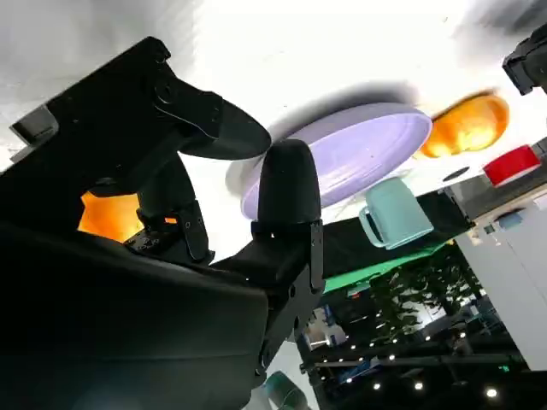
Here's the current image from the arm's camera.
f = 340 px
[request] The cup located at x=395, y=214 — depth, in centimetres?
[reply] approx. 50.0cm
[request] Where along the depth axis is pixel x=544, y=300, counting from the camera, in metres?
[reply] approx. 2.108m
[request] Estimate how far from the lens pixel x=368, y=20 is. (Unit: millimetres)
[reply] approx. 189mm
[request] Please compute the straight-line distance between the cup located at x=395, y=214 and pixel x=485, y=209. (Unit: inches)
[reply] approx. 75.1in
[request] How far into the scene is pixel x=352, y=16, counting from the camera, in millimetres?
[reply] approx. 182mm
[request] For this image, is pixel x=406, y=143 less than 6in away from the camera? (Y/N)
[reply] N
